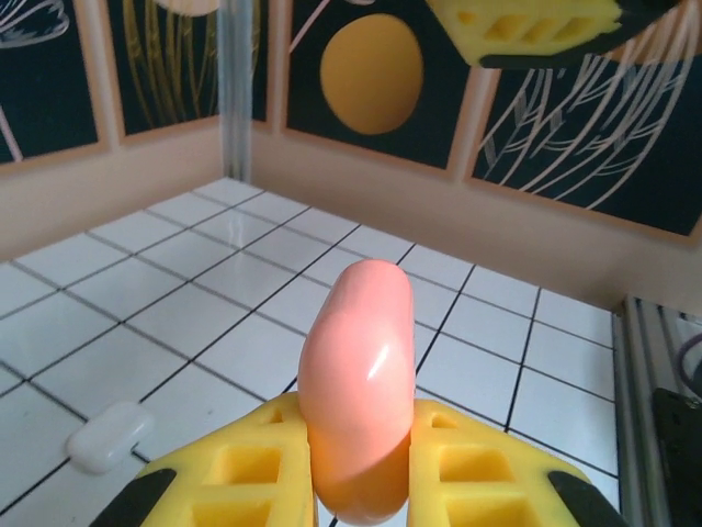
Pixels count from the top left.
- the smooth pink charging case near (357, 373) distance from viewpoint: 7.2 cm
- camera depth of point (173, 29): 65.6 cm
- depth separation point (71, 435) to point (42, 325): 9.8 cm
